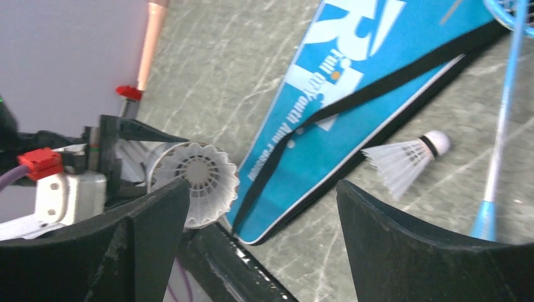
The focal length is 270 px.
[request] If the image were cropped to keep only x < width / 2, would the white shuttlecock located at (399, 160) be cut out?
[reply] yes
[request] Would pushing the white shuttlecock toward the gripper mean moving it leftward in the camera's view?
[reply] yes
